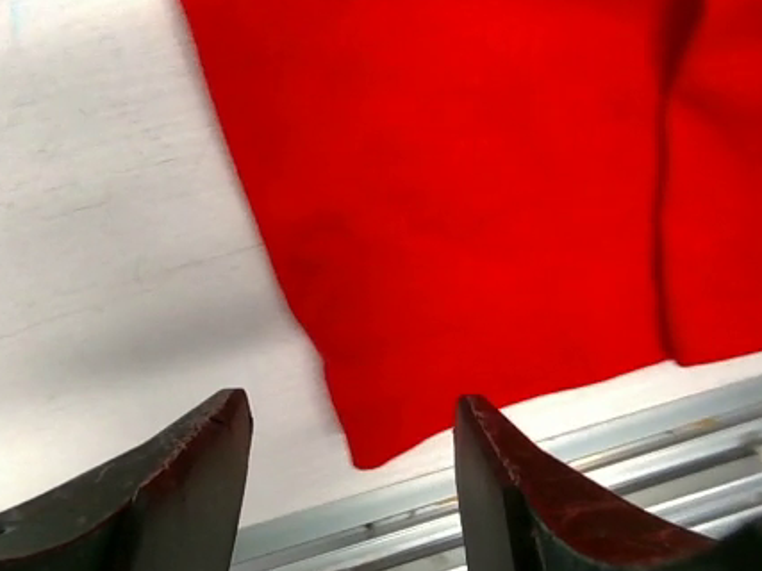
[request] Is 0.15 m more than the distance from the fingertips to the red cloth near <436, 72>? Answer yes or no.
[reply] yes
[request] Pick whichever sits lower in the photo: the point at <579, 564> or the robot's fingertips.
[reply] the point at <579, 564>
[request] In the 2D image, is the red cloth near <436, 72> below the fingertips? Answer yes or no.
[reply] no
